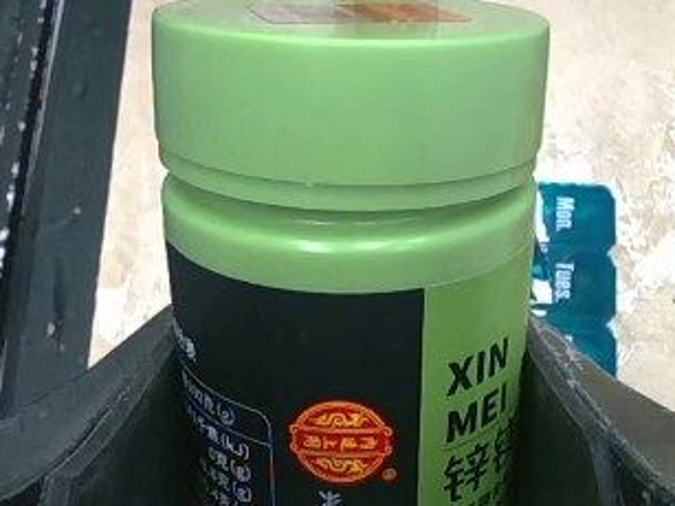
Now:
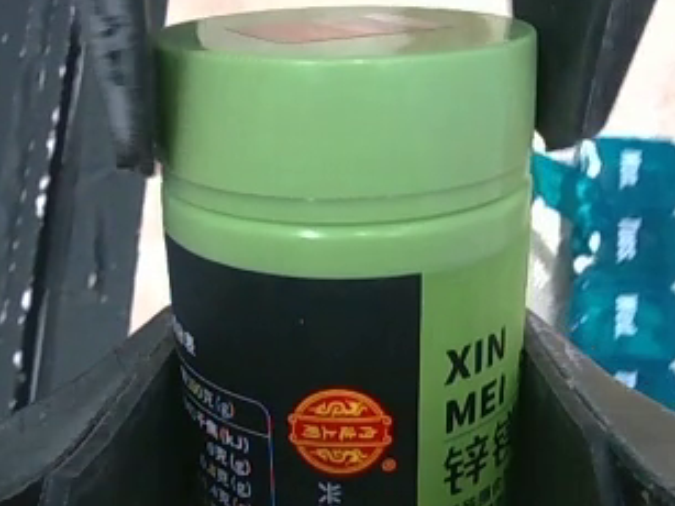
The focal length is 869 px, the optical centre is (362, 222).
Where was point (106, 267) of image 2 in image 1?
[65, 316]
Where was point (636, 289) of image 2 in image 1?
[571, 329]
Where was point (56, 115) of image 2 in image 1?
[15, 169]
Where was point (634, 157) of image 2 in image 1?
[568, 203]
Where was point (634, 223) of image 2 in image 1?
[568, 266]
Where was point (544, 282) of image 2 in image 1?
hidden
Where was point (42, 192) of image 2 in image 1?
[2, 244]
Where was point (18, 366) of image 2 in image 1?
out of view
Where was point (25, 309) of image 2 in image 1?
out of view
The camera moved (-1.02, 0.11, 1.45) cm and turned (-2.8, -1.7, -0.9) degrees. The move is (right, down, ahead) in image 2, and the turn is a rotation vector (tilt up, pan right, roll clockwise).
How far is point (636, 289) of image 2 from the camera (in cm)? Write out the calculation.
Same point in image 1: (571, 329)
Lens distortion: small
With the camera's turn undone = (571, 329) rotated by (2.8, 1.7, 0.9) degrees = (596, 290)
Shift in x = 596 - 636 = -40 px
Pixels from centre = 596 - 362 = 234 px
Depth = (focal length · move right - pixels from centre · move ahead) / shift = (869 · (-1.02) - 234 · 1.45) / (-40) = (-886.38 - 339.3) / (-40) = -1225.68 / (-40) = 30.6 cm
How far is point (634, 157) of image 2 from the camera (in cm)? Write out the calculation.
Same point in image 1: (568, 203)
Lens distortion: small
With the camera's turn undone = (568, 203) rotated by (2.8, 1.7, 0.9) degrees = (597, 164)
Shift in x = 597 - 634 = -37 px
Pixels from centre = 597 - 362 = 235 px
Depth = (focal length · move right - pixels from centre · move ahead) / shift = (869 · (-1.02) - 235 · 1.45) / (-37) = (-886.38 - 340.75) / (-37) = -1227.13 / (-37) = 33.2 cm
